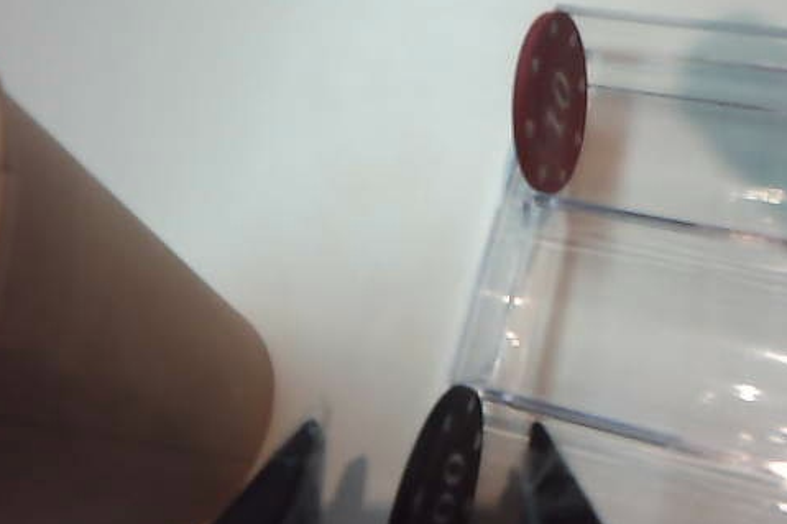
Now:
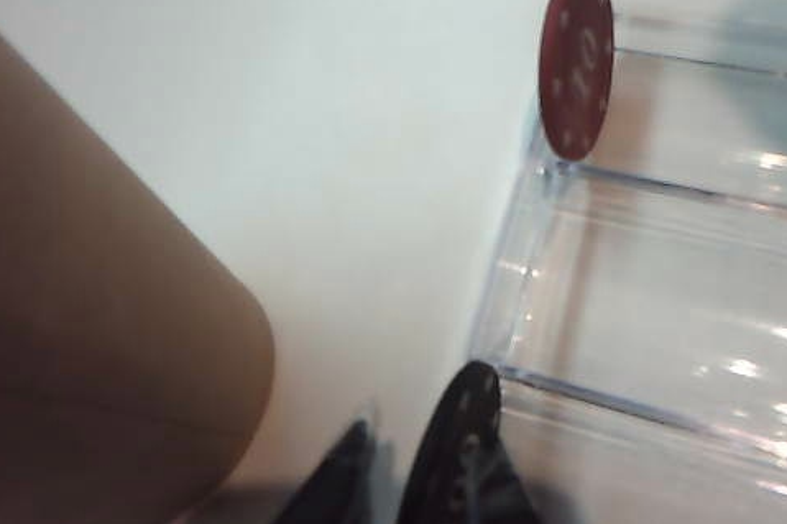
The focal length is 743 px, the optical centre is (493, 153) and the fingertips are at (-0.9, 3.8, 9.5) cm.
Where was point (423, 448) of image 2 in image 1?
[410, 467]
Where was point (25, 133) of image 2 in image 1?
[45, 199]
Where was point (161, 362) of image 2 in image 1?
[167, 393]
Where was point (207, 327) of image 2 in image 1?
[208, 358]
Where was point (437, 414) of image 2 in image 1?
[422, 436]
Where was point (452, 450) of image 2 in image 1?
[437, 469]
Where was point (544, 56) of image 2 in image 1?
[517, 100]
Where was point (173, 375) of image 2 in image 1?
[178, 405]
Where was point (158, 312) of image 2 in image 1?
[162, 348]
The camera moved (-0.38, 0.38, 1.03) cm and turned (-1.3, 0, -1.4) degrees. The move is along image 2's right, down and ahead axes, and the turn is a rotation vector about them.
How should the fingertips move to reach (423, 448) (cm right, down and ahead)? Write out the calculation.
In image 1: (410, 467)
Lens distortion: small
With the camera's turn undone = (410, 467) rotated by (1.3, 0, 1.4) degrees = (403, 445)
Parallax in x = 403 − 423 = -20 px
Pixels from centre = 403 − 493 = -90 px
Depth = (focal length × move right − pixels from centre × move ahead) / parallax = (743 × (-0.38) − (-90) × 1.03) / (-20) = (-282.34 − (-92.7)) / (-20) = -189.64 / (-20) = 9.5 cm
Right of the camera = (x − centre x) × depth / focal length = (423 − 493) × 9.5 / 743 = -0.9 cm
Down from the camera = (y − centre y) × depth / focal length = (448 − 153) × 9.5 / 743 = 3.8 cm
From the fingertips = (right, down, depth) − fingertips = (-0.9, 3.8, 9.5) − (-0.9, 3.8, 9.5) = (0.0, 0.0, 0.0) cm
Between the fingers? yes
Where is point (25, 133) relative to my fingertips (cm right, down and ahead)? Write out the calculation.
In image 1: (45, 199)
Lens distortion: small
With the camera's turn undone = (45, 199) rotated by (1.3, 0, 1.4) degrees = (45, 171)
Parallax in y = 171 − 133 = 38 px
Pixels from centre = 171 − 153 = 18 px
Depth = (focal length × move down − pixels from centre × move ahead) / parallax = (743 × 0.38 − 18 × 1.03) / 38 = (282.34 − 18.54) / 38 = 263.8 / 38 = 6.9 cm
Right of the camera = (x − centre x) × depth / focal length = (25 − 493) × 6.9 / 743 = -4.3 cm
Down from the camera = (y − centre y) × depth / focal length = (133 − 153) × 6.9 / 743 = -0.2 cm
From the fingertips = (right, down, depth) − fingertips = (-4.3, -0.2, 6.9) − (-0.9, 3.8, 9.5) = (-3.4, -4.0, -2.6) cm
Between the fingers? no
